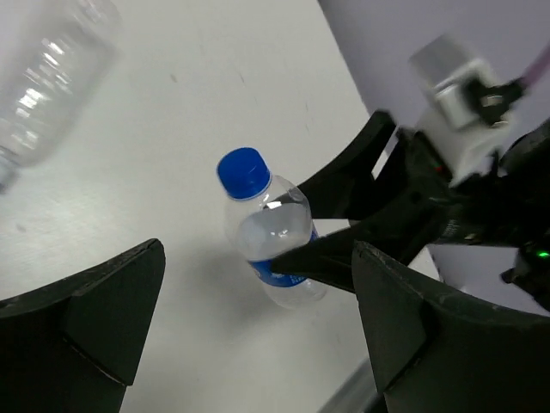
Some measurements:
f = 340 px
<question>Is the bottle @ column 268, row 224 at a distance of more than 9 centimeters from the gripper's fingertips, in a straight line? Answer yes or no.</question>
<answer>No</answer>
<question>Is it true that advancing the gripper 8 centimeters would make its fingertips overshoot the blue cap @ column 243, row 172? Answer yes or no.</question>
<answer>Yes</answer>
